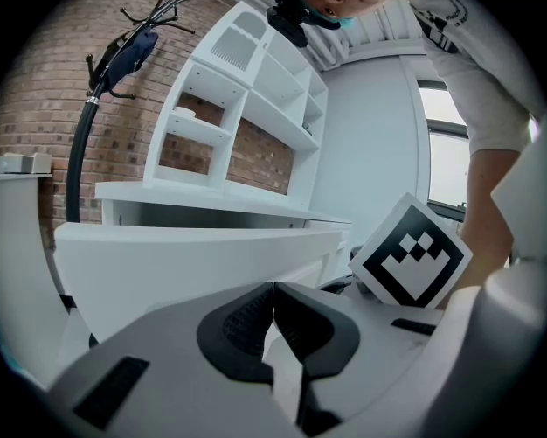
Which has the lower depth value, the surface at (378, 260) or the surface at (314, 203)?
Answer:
surface at (378, 260)
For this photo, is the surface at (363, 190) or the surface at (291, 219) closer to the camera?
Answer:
surface at (291, 219)
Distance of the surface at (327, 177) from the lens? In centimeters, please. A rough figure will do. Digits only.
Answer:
126
